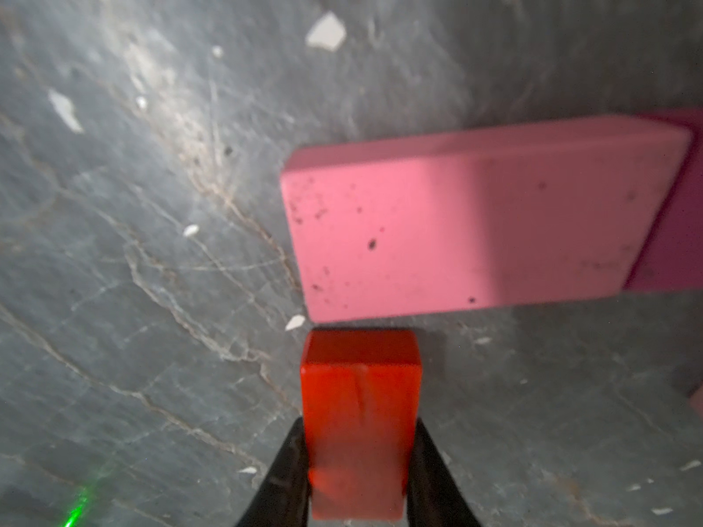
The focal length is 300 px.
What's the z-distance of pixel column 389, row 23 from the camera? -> about 47 mm
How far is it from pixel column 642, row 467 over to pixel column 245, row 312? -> about 171 mm
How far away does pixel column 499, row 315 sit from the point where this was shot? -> about 78 mm
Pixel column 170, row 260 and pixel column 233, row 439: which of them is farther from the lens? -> pixel column 233, row 439
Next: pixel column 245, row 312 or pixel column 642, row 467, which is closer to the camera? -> pixel column 245, row 312
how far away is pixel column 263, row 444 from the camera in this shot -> about 109 mm
